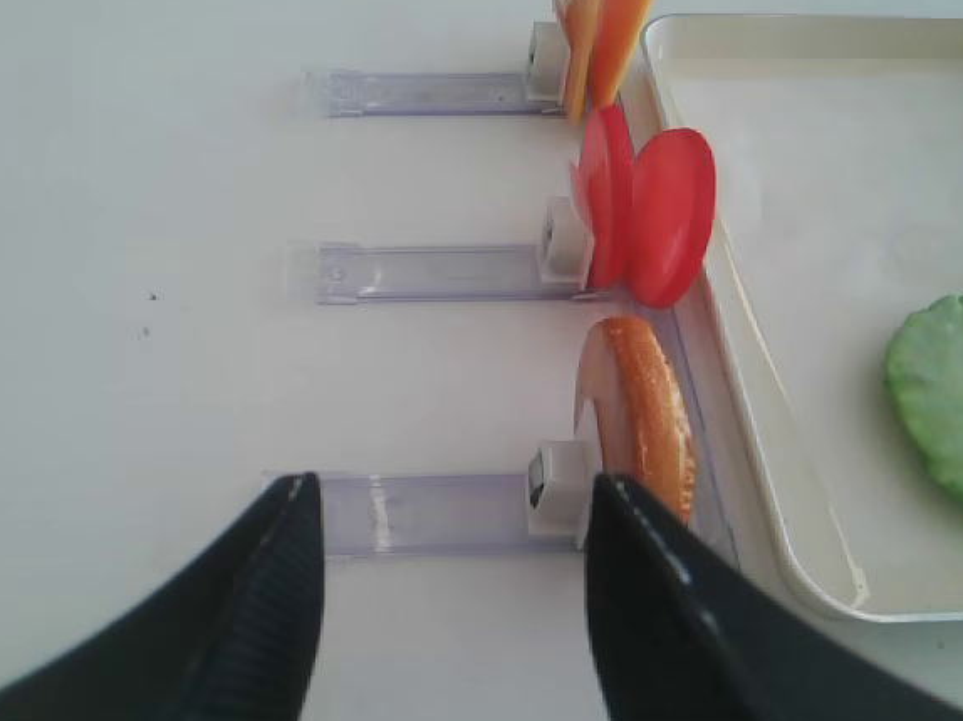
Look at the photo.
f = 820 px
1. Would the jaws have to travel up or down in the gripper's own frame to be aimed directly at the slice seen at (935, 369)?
down
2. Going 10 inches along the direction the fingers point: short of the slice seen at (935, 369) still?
no
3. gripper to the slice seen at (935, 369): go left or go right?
right
